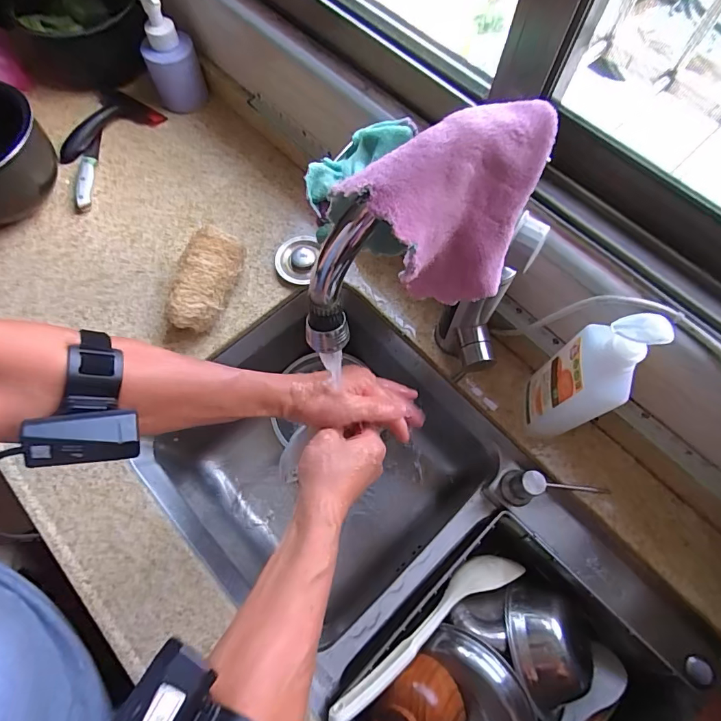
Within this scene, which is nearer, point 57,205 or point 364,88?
point 364,88

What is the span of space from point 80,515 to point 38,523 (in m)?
0.044

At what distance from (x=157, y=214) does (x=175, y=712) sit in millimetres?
654

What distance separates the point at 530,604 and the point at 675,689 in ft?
0.613

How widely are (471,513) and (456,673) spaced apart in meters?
0.178

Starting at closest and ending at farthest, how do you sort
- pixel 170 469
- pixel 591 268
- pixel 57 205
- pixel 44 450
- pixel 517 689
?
pixel 44 450
pixel 591 268
pixel 517 689
pixel 170 469
pixel 57 205

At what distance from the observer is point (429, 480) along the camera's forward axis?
724mm

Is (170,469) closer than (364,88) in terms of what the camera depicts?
No

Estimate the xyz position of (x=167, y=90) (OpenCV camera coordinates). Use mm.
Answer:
(-327, -459, 741)

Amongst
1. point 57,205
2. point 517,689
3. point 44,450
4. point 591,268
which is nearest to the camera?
point 44,450

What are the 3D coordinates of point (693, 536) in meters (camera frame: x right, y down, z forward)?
(0.398, 0.210, 0.523)

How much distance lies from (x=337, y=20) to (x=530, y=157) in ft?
1.355

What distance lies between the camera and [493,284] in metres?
0.331

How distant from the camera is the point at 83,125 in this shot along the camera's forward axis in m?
0.749

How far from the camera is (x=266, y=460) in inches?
29.98

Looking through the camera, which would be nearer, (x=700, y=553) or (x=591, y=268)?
(x=591, y=268)

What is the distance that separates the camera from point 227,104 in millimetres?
759

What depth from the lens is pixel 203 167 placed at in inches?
28.63

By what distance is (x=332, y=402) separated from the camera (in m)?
0.418

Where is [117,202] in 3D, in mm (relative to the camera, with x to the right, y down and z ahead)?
(-386, -251, 693)

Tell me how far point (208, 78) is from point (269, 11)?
247 millimetres

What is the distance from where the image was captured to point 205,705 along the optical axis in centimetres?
25.5

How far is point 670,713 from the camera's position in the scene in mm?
511
